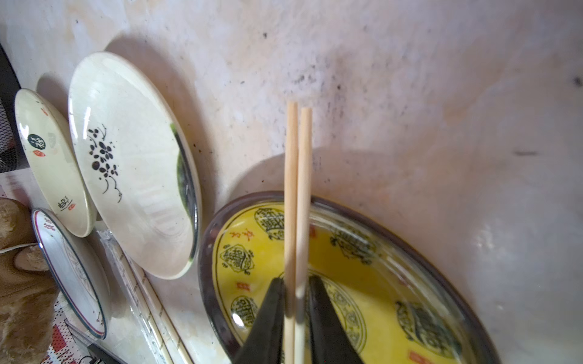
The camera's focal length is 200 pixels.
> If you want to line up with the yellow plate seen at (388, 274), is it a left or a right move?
Right
